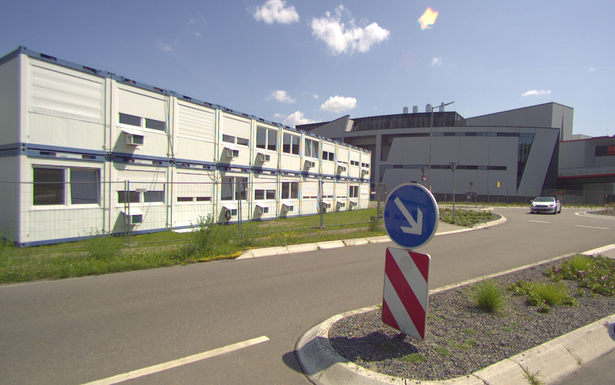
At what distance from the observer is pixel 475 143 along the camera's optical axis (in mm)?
60891

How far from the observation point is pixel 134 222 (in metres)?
12.3

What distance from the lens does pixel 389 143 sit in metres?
66.1

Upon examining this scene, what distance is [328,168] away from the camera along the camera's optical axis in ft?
82.5

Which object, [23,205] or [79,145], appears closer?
[23,205]

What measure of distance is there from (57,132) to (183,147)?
180 inches

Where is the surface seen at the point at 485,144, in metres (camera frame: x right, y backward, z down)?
(33.77, -60.74, -8.71)

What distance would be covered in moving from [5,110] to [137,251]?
292 inches

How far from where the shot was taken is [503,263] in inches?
272

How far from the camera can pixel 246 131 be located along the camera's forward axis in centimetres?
1730

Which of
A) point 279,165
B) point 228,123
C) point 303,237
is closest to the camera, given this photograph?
point 303,237

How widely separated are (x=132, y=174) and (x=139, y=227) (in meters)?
1.98

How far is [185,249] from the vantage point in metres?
7.22

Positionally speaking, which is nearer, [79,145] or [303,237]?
[303,237]

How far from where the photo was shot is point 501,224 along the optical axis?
15.1 metres

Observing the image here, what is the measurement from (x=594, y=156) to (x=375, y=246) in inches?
3216

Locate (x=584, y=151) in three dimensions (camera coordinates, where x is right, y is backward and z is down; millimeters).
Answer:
(58081, -66882, -8177)

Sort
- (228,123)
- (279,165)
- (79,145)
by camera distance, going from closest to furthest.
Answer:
(79,145) < (228,123) < (279,165)

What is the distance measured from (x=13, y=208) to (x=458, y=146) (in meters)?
64.9

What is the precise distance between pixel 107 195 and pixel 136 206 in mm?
1178

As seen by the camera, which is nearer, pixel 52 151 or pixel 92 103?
pixel 52 151

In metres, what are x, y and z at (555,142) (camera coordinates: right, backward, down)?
(55.17, -71.12, -10.62)

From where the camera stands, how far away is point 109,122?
1144 cm
